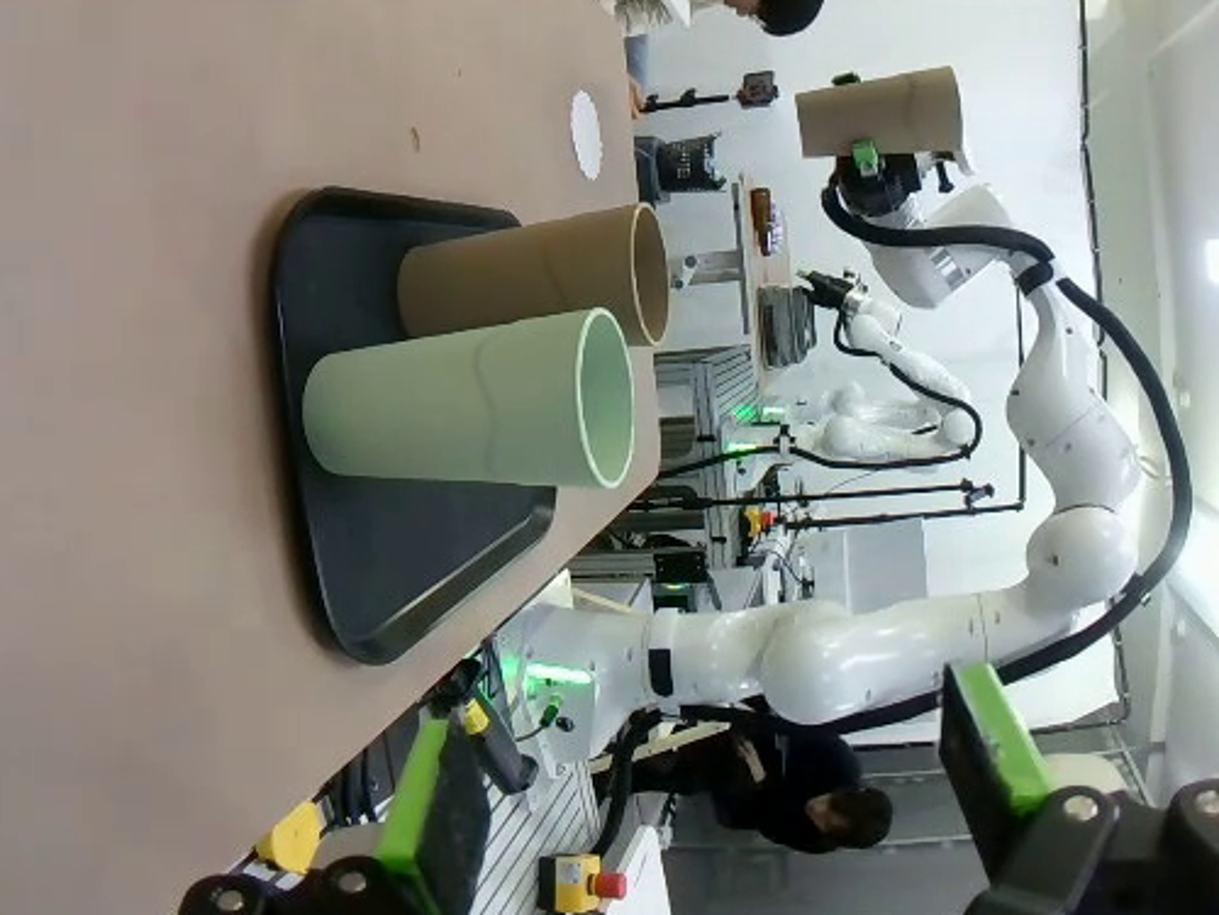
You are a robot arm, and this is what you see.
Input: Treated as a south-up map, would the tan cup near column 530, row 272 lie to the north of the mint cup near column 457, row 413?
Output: no
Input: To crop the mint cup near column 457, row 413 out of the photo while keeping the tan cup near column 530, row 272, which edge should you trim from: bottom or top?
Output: bottom
